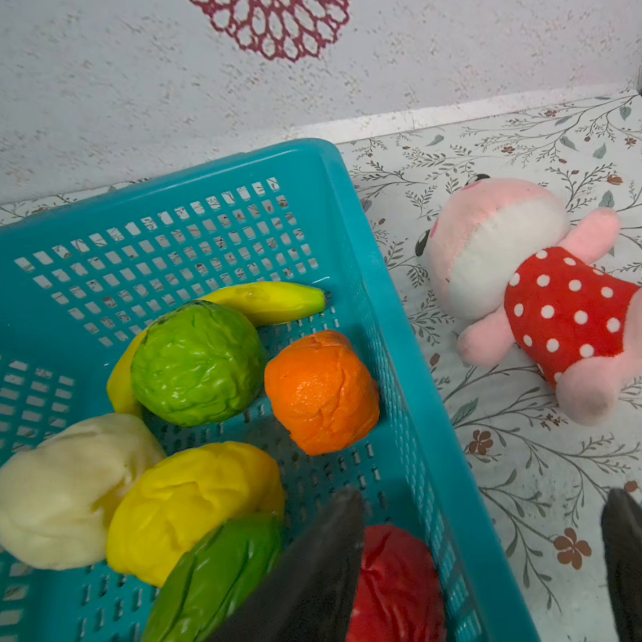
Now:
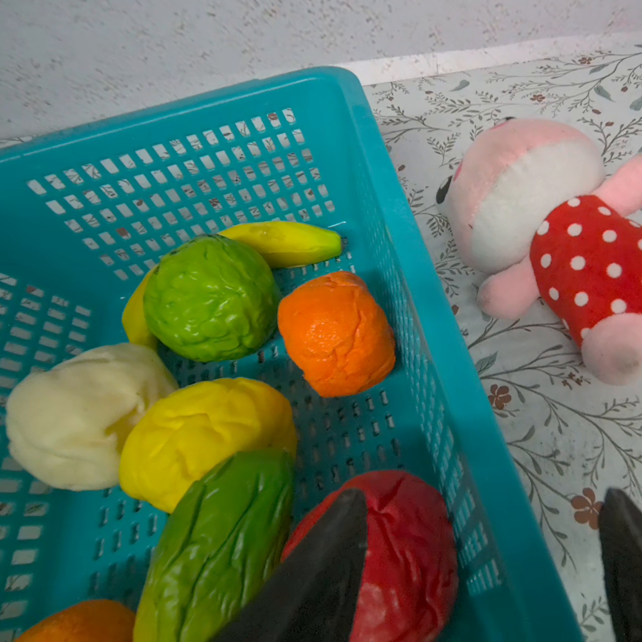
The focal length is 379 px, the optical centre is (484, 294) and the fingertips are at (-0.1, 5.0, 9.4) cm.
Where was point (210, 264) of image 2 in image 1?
[197, 331]
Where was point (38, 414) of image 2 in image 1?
[24, 494]
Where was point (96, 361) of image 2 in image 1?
[83, 435]
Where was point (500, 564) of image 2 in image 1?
[479, 615]
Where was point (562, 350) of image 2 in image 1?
[540, 391]
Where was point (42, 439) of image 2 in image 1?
[28, 520]
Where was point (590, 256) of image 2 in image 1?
[559, 305]
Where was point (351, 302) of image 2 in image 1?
[335, 362]
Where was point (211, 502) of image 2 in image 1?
[202, 573]
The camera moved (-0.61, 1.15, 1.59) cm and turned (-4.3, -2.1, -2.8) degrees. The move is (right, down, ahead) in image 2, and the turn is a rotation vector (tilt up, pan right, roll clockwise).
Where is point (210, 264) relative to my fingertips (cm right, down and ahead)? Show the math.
In image 1: (197, 331)
Lens distortion: small, but non-square pixels can throw off triangulation
Depth ≈ 21.7 cm
Right of the camera ≈ -15.8 cm
Down from the camera ≈ -1.6 cm
From the fingertips = (right, down, depth) - fingertips = (-15.8, -1.6, 21.7) - (-0.1, 5.0, 9.4) = (-15.7, -6.6, 12.3) cm
Is that point where the fingertips would close? no
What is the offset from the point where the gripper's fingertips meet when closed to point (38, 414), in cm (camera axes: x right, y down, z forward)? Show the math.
In image 1: (24, 494)
Lens distortion: small
Without the rotation = (24, 494) rotated by (4.3, 2.1, 2.8) degrees = (63, 431)
Disparity in x = 63 - 38 = 25 px
Pixels from centre = 63 - 484 = -421 px
Depth = (focal length · move right - pixels from centre · move ahead) / disparity = (379 · (-0.61) - (-421) · 1.59) / 25 = (-231.19 - (-669.39)) / 25 = 438.2 / 25 = 17.5 cm
Right of the camera ≈ -20.7 cm
Down from the camera ≈ 5.2 cm
From the fingertips = (right, down, depth) - fingertips = (-20.7, 5.2, 17.5) - (-0.1, 5.0, 9.4) = (-20.6, 0.2, 8.1) cm
Is that point where the fingertips would close? no
